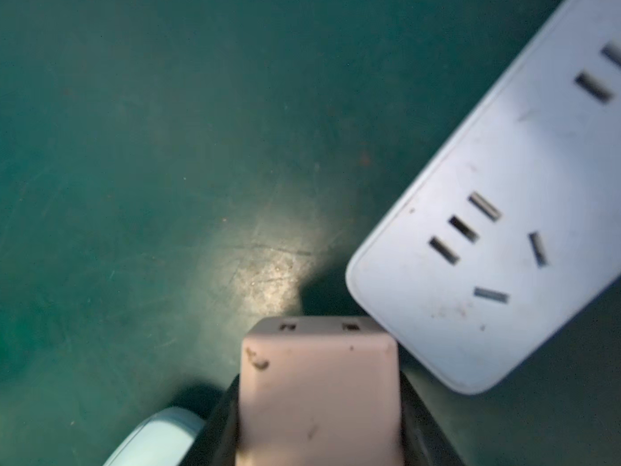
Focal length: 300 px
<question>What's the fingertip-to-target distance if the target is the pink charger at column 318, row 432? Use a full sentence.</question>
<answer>The Euclidean distance from the gripper fingertips to the pink charger at column 318, row 432 is 2.4 cm.</answer>
